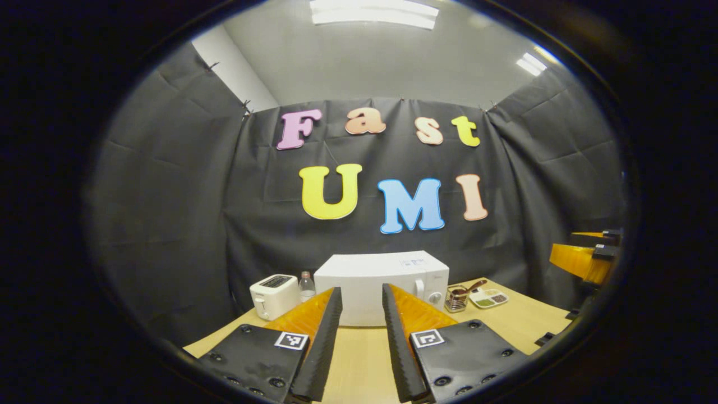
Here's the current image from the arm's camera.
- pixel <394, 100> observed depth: 1.148 metres
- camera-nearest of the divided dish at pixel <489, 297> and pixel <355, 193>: the divided dish at pixel <489, 297>
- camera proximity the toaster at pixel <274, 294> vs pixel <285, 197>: the toaster at pixel <274, 294>
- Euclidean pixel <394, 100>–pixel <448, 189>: 0.880 metres
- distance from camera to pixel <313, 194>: 0.942 metres
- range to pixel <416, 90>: 1.986 metres
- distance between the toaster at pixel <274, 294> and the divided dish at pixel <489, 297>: 0.886 metres
